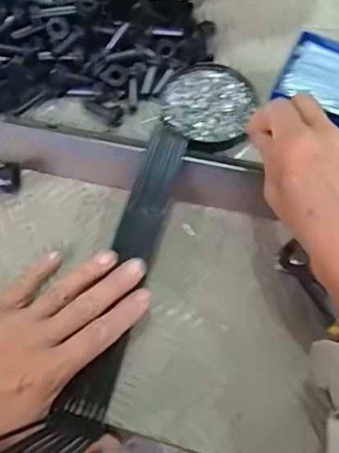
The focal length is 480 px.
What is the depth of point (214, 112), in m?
0.413
